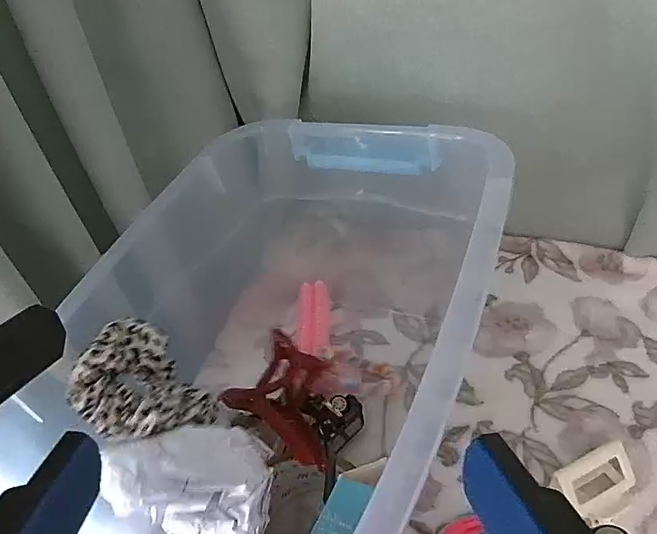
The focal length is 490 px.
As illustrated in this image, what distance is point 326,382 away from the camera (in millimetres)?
354

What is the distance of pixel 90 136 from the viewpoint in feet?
1.03

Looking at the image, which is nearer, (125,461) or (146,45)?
(125,461)

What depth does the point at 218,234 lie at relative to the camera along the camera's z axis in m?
0.35

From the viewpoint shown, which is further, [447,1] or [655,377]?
[655,377]

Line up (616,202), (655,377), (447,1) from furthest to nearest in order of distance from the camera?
(616,202)
(655,377)
(447,1)

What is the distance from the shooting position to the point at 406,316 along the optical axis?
1.319 feet

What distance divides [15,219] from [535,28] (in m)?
0.36

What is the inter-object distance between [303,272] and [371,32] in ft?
0.74

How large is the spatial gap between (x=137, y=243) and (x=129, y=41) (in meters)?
0.17

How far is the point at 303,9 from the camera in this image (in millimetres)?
319

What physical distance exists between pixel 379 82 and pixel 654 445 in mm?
323

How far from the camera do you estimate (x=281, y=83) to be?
36.7cm

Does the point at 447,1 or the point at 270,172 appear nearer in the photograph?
the point at 447,1

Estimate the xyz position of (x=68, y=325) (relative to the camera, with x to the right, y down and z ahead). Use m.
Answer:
(-0.144, 0.031, 0.244)

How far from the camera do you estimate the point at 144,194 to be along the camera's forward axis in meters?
0.36

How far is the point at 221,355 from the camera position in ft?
1.34

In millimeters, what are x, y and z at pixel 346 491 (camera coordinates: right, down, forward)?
(10, 103, 208)

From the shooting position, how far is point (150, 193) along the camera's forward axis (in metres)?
0.38

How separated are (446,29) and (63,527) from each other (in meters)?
0.32

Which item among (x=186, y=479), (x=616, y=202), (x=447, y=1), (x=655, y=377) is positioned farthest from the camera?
(x=616, y=202)

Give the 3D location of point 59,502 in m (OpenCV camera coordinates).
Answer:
(-0.052, 0.046, 0.077)

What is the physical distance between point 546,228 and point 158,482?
36.4 cm
